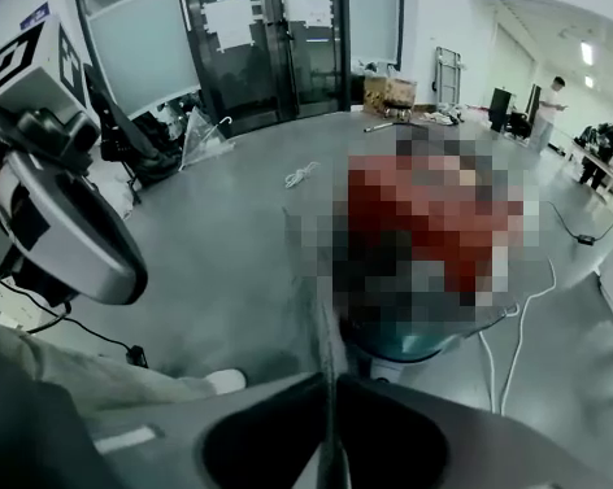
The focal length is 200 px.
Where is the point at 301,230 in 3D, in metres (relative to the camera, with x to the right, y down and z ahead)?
(-0.019, -0.060, 0.823)

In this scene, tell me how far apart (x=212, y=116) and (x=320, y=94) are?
129.0 cm

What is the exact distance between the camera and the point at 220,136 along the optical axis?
1690 millimetres

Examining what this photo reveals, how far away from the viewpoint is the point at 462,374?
352mm

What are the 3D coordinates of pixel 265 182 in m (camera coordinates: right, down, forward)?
(-0.247, -0.375, 1.175)

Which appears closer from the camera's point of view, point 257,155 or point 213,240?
point 213,240

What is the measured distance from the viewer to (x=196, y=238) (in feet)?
3.011

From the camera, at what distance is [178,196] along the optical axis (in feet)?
4.268

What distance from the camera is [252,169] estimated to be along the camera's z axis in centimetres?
135.3

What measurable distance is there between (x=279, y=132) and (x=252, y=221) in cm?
144.8

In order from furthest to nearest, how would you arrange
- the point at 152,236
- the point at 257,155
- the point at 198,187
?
the point at 257,155, the point at 198,187, the point at 152,236

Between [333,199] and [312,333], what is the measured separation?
25.90 inches

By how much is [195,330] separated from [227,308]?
0.445 ft

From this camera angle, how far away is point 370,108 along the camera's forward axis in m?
2.270

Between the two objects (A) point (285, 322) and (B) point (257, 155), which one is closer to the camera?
(A) point (285, 322)

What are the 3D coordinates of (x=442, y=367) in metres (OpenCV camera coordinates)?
(0.359, 0.322, 0.380)

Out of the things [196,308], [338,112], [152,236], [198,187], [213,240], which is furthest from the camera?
[338,112]

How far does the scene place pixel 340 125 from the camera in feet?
6.323

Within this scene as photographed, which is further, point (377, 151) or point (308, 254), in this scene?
point (377, 151)

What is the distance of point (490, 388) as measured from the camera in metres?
0.300

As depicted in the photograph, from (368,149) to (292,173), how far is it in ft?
2.019

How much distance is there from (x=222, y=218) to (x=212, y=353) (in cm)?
66.9

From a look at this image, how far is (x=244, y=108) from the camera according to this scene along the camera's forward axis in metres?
2.004
